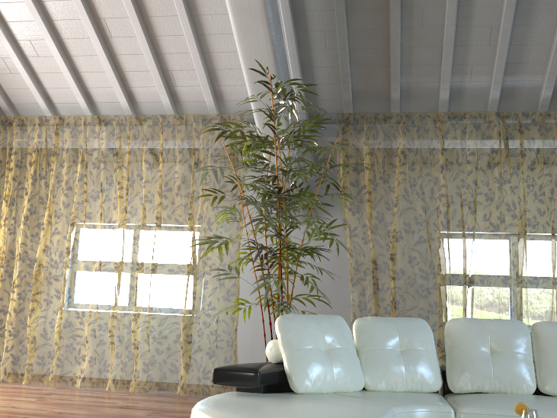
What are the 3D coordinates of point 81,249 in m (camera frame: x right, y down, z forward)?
(-4.35, 0.90, 14.92)

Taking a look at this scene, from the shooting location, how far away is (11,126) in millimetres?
15773

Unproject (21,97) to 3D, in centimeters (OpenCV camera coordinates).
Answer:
(-254, -111, 667)

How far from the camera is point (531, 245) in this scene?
1112 centimetres

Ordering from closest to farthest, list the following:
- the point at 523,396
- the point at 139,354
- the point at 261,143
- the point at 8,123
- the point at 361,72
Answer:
the point at 523,396 → the point at 261,143 → the point at 361,72 → the point at 139,354 → the point at 8,123

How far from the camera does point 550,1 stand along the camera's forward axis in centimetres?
505

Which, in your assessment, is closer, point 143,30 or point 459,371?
point 459,371

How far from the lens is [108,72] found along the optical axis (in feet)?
20.1

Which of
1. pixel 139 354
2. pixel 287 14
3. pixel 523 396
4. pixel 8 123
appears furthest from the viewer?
pixel 8 123

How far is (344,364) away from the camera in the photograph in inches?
143

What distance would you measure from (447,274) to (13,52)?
7.51m

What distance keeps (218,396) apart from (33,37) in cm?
406

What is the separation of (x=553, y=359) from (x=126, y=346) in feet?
37.4

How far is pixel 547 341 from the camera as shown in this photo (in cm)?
381

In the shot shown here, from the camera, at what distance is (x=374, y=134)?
1203 cm

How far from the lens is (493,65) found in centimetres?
563

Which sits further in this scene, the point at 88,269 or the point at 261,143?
the point at 88,269

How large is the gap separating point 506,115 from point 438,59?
21.1 ft

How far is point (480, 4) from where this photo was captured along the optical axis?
16.9 feet

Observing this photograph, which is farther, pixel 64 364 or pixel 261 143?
pixel 64 364

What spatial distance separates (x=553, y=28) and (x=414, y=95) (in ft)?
4.21

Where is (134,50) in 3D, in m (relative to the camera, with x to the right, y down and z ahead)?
(-1.28, -1.40, 5.97)

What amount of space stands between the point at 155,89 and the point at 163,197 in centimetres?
821
